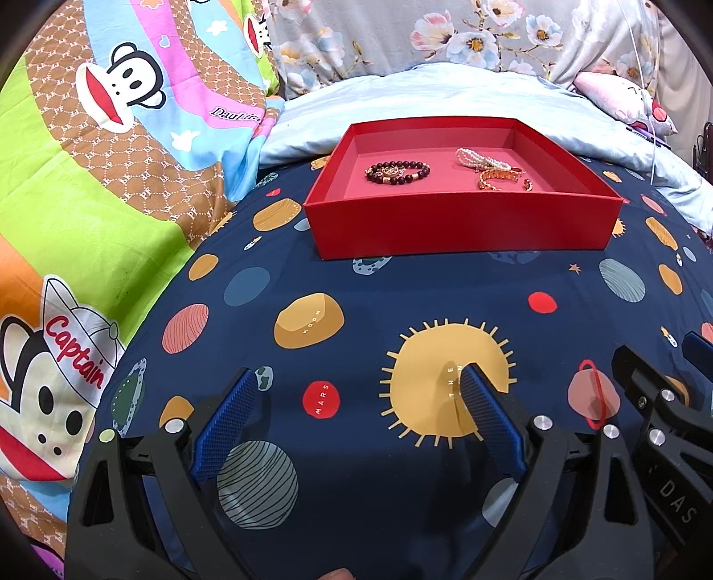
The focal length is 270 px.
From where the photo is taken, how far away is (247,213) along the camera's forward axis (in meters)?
0.299

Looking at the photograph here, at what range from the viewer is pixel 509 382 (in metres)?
0.117

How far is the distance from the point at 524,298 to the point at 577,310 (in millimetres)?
39

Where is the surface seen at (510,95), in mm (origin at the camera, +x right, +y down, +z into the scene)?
(438, -554, 540)

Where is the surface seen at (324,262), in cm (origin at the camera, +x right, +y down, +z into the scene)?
(-2.4, -2.1, 20.6)

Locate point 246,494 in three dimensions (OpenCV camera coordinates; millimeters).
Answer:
(-54, 100, 99)

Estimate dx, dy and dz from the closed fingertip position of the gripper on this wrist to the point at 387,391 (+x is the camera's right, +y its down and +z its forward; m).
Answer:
(0.016, 0.015, -0.002)

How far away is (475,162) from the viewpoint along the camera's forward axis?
271mm

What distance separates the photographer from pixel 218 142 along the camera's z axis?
34.9 cm

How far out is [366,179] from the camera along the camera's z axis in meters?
0.295

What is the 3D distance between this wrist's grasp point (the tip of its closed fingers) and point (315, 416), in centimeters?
3.5

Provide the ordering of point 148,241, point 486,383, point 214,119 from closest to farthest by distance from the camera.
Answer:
1. point 486,383
2. point 148,241
3. point 214,119

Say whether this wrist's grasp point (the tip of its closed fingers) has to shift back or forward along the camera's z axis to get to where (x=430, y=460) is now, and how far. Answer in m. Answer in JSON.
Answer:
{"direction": "back", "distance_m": 0.029}

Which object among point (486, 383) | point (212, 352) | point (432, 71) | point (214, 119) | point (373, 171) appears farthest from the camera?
point (432, 71)

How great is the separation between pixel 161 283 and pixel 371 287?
0.739 feet

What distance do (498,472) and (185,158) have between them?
0.511 meters

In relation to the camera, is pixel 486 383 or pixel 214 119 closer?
pixel 486 383

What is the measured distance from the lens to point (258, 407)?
133 mm

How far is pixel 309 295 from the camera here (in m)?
0.185

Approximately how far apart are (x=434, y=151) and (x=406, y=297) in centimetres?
25.9

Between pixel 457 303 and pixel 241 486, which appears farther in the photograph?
pixel 457 303

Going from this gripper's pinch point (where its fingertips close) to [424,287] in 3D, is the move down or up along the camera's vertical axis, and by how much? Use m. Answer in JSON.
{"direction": "up", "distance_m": 0.037}

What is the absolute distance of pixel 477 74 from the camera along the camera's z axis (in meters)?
0.716

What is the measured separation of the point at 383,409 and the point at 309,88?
1233 mm

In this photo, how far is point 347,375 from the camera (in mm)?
139

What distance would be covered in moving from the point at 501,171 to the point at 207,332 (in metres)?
0.321

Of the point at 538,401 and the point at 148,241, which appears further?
the point at 148,241
